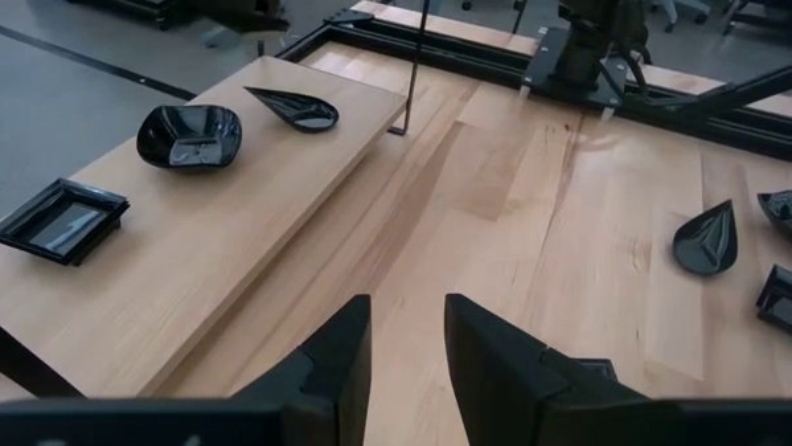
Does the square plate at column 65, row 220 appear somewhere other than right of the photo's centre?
yes

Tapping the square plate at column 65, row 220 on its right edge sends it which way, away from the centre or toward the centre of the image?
away from the centre

